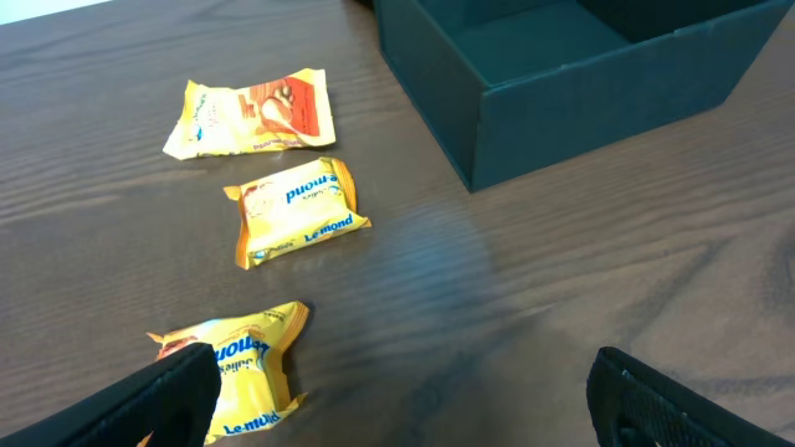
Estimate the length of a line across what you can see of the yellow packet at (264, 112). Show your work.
Real size ≈ 11.3 cm
Opposite edges: (177, 122), (328, 106)
Size in the image = sqrt((328 - 177)^2 + (122 - 106)^2) = 152 px
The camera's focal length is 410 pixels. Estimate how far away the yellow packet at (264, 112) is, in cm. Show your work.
Distance from the camera = focal length * real size / size in the image = 410 * 11.3 / 152 = 30.5 cm
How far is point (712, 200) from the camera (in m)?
0.244
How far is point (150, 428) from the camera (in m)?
0.073
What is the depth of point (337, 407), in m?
0.192
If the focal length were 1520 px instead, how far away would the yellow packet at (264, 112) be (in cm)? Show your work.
Distance from the camera = focal length * real size / size in the image = 1520 * 11.3 / 152 = 113.0 cm
